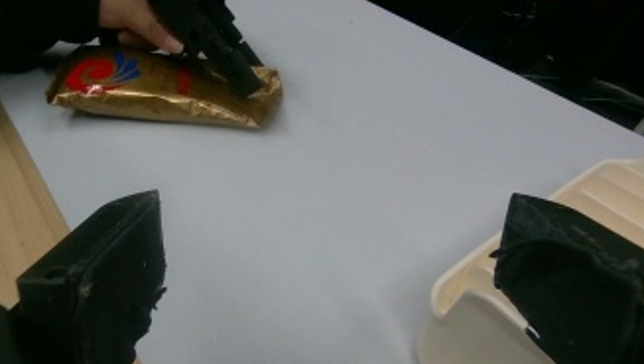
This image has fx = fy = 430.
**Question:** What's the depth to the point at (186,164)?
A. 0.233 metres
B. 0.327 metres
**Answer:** B

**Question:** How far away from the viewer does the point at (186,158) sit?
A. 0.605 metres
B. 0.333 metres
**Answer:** B

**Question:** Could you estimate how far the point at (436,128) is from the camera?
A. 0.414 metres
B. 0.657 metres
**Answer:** A

